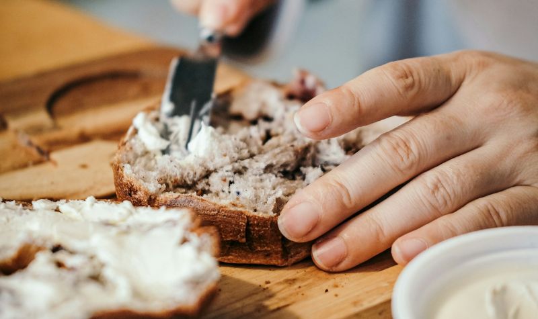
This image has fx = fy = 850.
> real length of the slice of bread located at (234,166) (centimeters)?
12 cm
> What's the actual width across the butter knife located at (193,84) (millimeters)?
22 mm
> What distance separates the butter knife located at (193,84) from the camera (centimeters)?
41 cm
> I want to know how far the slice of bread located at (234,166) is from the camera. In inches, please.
14 in
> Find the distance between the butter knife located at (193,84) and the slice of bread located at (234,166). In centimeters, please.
7 cm
